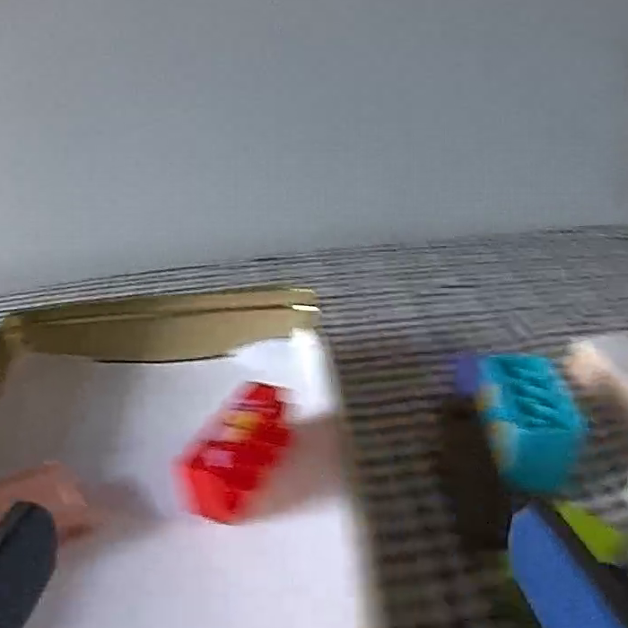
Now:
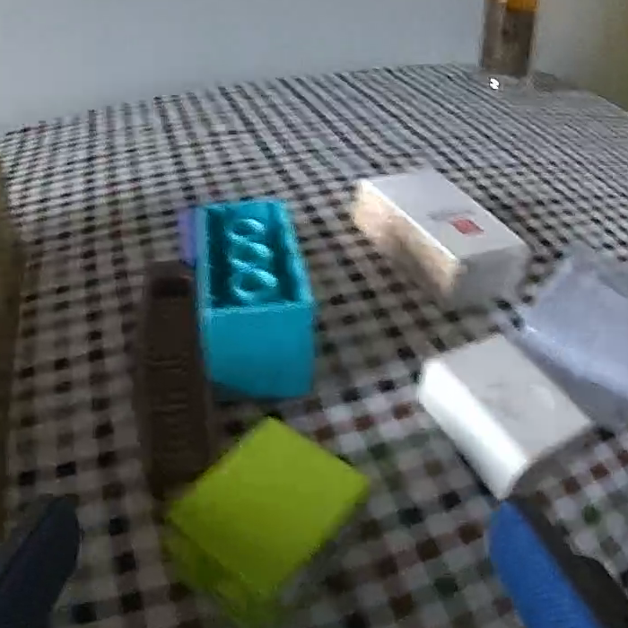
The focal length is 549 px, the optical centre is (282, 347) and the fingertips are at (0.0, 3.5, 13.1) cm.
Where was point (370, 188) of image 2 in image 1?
[583, 346]
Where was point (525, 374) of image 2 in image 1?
out of view
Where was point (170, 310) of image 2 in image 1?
[462, 429]
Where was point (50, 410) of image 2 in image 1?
[371, 495]
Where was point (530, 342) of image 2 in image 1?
out of view
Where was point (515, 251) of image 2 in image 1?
out of view
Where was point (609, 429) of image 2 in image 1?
out of view
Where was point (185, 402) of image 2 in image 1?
[491, 492]
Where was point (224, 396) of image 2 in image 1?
[508, 491]
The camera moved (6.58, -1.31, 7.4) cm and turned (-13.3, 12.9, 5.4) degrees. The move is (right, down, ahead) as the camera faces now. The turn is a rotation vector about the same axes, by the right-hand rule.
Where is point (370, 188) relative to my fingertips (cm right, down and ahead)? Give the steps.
Match in image 1: (583, 346)
Lens distortion: too large to triangulate
Depth ≈ 22.8 cm
Right of the camera ≈ 3.8 cm
Down from the camera ≈ -6.8 cm
From the fingertips = (right, down, depth) − fingertips = (3.8, -6.8, 22.8) − (0.0, 3.5, 13.1) = (3.8, -10.3, 9.7) cm
Between the fingers? no
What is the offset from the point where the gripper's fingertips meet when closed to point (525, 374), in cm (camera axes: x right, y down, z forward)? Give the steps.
Match in image 1: out of view, so can't triangulate
Depth ≈ 15.3 cm
Right of the camera ≈ 7.3 cm
Down from the camera ≈ 0.8 cm
From the fingertips = (right, down, depth) − fingertips = (7.3, 0.8, 15.3) − (0.0, 3.5, 13.1) = (7.3, -2.7, 2.2) cm
Between the fingers? no
